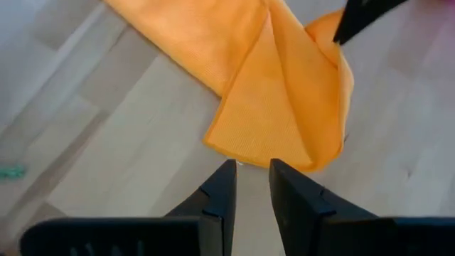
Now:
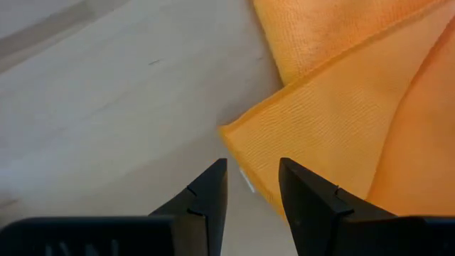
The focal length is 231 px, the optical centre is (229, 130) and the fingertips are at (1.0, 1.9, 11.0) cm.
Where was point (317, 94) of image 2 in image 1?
[240, 92]
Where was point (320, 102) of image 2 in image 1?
[244, 94]
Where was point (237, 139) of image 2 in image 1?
[213, 138]
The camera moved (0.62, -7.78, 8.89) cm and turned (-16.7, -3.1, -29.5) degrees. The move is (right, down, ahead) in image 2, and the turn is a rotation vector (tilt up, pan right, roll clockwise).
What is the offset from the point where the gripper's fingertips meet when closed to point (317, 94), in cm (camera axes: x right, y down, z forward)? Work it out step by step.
Same point in image 1: (240, 92)
Lens distortion: small
Corrected for the turn = (240, 92) rotated by (16.7, 3.1, 29.5) degrees = (291, 35)
Disparity in y = 35 - 94 = -59 px
Pixels from centre = 35 - 130 = -95 px
Depth = (focal length * move down - pixels from centre * move ahead) / disparity = (231 * (-7.78) - (-95) * 8.89) / (-59) = (-1797.18 - (-844.55)) / (-59) = -952.63 / (-59) = 16.1 cm
Right of the camera = (x - centre x) * depth / focal length = (317 - 229) * 16.1 / 231 = 6.1 cm
Down from the camera = (y - centre y) * depth / focal length = (94 - 130) * 16.1 / 231 = -2.5 cm
From the fingertips = (right, down, depth) - fingertips = (6.1, -2.5, 16.1) - (1.0, 1.9, 11.0) = (5.1, -4.4, 5.1) cm
Between the fingers? no
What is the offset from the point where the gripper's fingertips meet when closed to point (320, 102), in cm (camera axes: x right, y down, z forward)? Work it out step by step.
Same point in image 1: (244, 94)
Lens distortion: small
Corrected for the turn = (244, 94) rotated by (16.7, 3.1, 29.5) degrees = (293, 39)
Disparity in y = 39 - 102 = -63 px
Pixels from centre = 39 - 130 = -91 px
Depth = (focal length * move down - pixels from centre * move ahead) / disparity = (231 * (-7.78) - (-91) * 8.89) / (-63) = (-1797.18 - (-808.99)) / (-63) = -988.19 / (-63) = 15.7 cm
Right of the camera = (x - centre x) * depth / focal length = (320 - 229) * 15.7 / 231 = 6.2 cm
Down from the camera = (y - centre y) * depth / focal length = (102 - 130) * 15.7 / 231 = -1.9 cm
From the fingertips = (right, down, depth) - fingertips = (6.2, -1.9, 15.7) - (1.0, 1.9, 11.0) = (5.2, -3.8, 4.7) cm
Between the fingers? no
